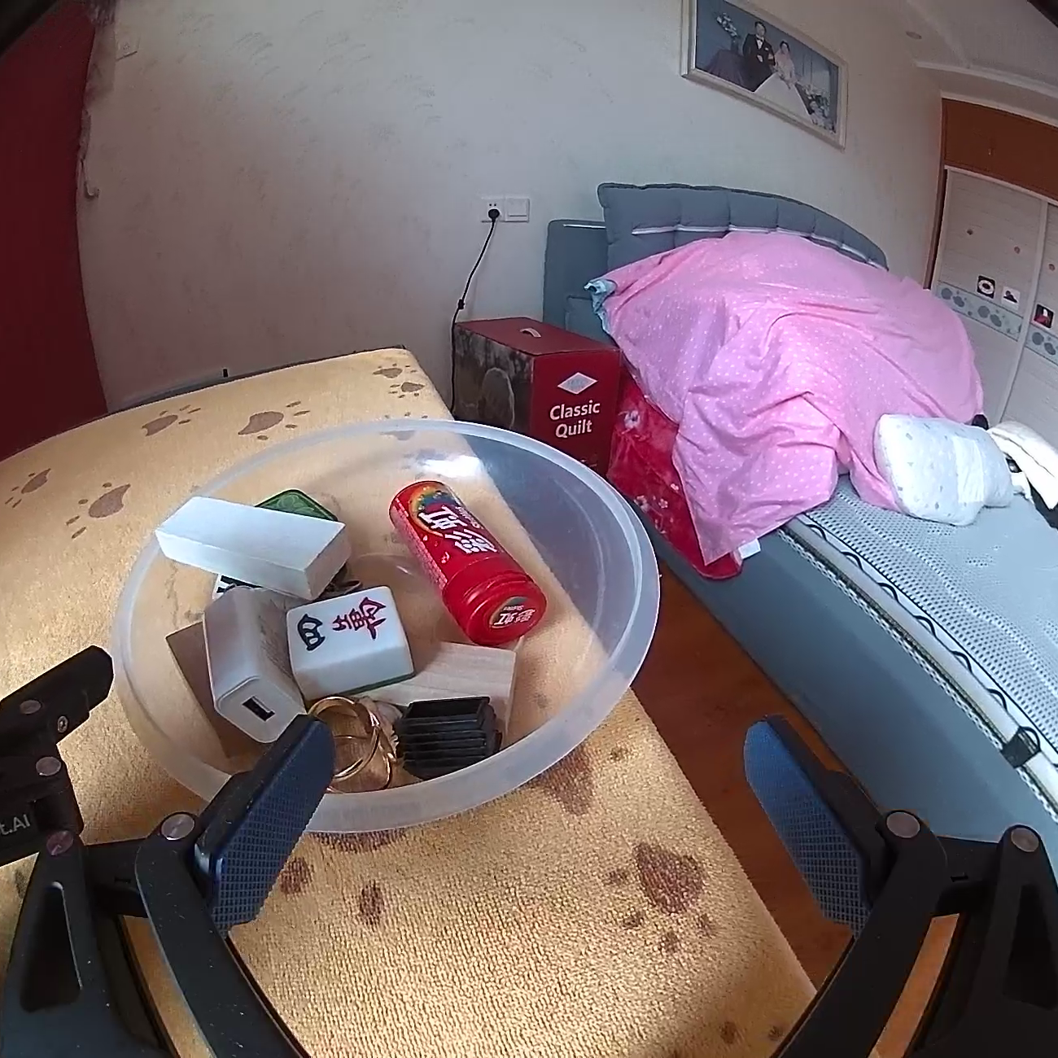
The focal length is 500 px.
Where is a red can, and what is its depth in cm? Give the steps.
Location: (471, 562)
Opposite edges: (435, 587), (492, 536)
Size in pixels = sqrt((492 - 435)**2 + (587 - 536)**2) = 76 px
Physical size ~ 3.0 cm
Distance = focal length * physical size / size in pixels = 500 * 3.0 / 76 = 19.7 cm
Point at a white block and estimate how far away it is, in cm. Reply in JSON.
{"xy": [251, 544], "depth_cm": 16.6}
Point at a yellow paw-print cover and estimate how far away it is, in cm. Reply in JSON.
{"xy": [508, 912], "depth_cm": 12.0}
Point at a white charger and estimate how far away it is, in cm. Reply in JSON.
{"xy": [247, 664], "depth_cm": 12.6}
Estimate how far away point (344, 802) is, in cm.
10.9
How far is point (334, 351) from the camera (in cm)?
140.1
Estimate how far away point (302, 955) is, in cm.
10.0
